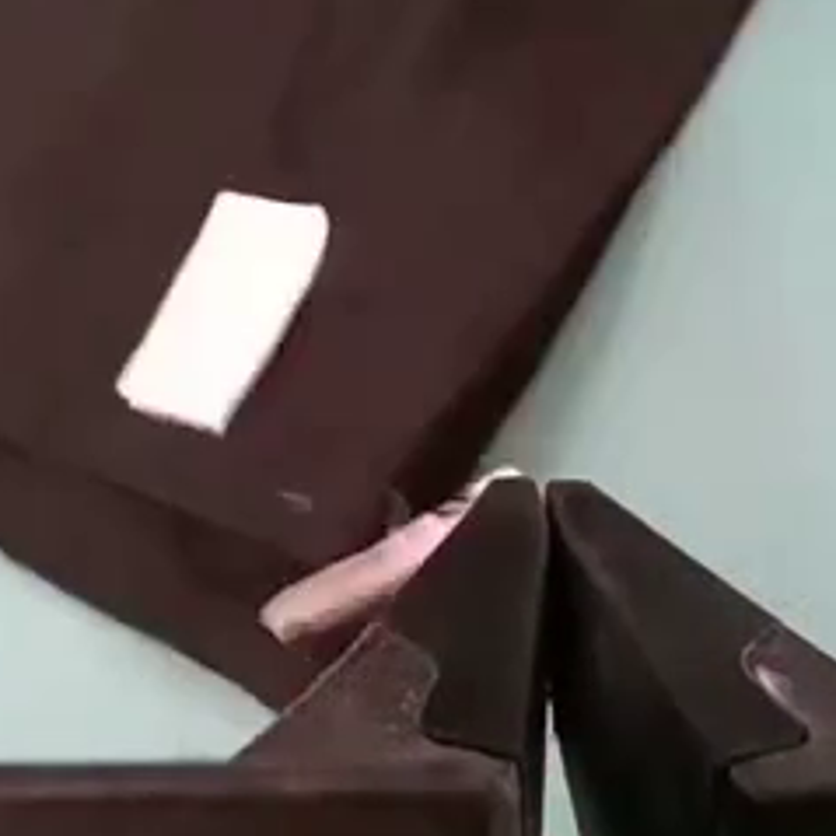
Which half, top or bottom, does the small white tag located at <201, 358> occupy after the frame is given a three-quarter turn anticlockwise? Answer: top
If only the left half of the picture were kept, would the small white tag located at <201, 358> be cropped out? Answer: no
